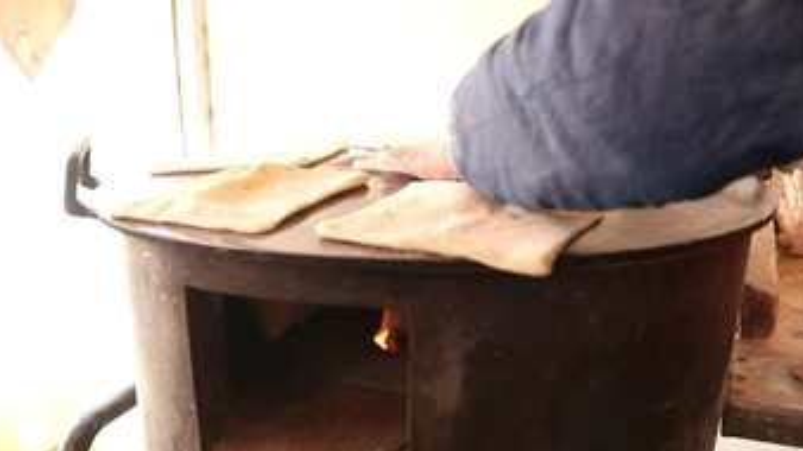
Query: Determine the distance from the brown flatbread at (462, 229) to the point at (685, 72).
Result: approx. 19.3 cm
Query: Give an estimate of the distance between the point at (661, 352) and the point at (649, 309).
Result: approx. 3.9 cm
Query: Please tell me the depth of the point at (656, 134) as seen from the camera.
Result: approx. 58.3 cm
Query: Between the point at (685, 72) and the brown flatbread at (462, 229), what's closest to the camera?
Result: the point at (685, 72)
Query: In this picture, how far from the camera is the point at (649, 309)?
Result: approx. 72.8 cm
